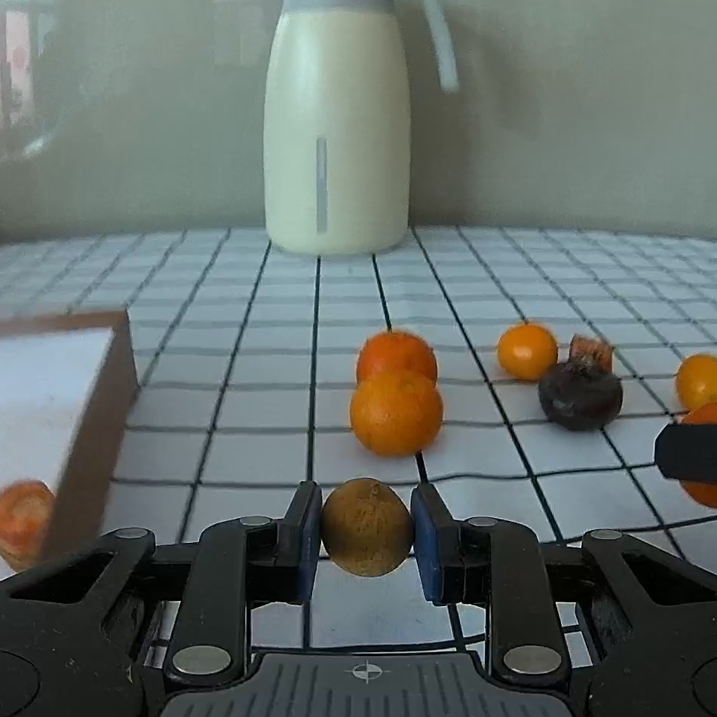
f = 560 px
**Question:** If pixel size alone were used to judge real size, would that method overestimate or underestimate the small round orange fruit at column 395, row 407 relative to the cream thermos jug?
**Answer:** overestimate

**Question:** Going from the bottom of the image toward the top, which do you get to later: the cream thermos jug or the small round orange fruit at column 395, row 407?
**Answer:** the cream thermos jug

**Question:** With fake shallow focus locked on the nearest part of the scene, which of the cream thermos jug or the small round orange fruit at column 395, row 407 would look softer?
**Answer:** the cream thermos jug

